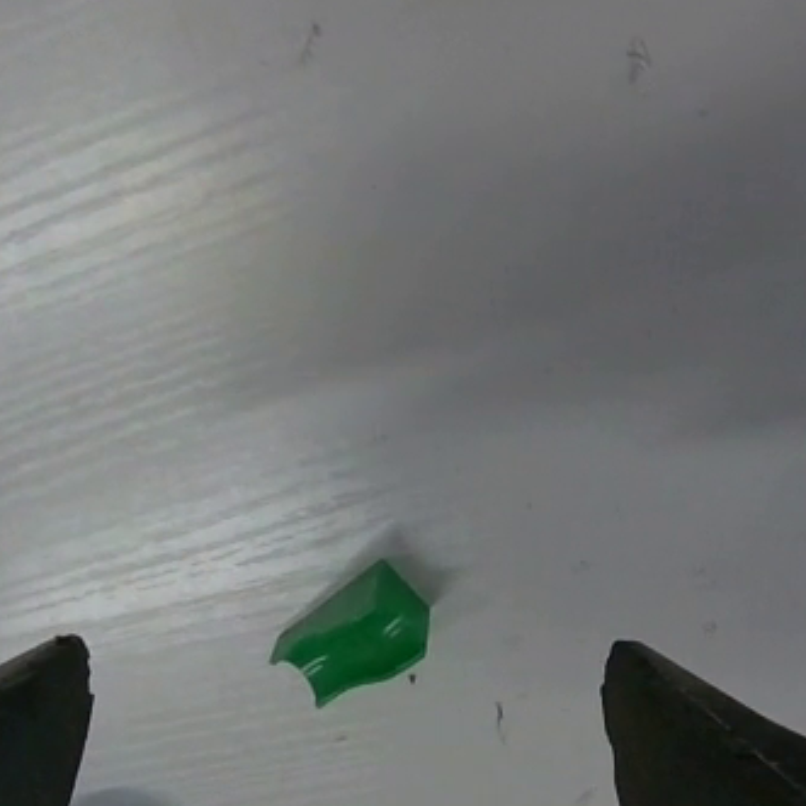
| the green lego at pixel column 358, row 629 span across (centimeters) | 2.1 |
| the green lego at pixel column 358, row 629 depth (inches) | 7.6 |
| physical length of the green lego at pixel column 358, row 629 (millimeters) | 31 |
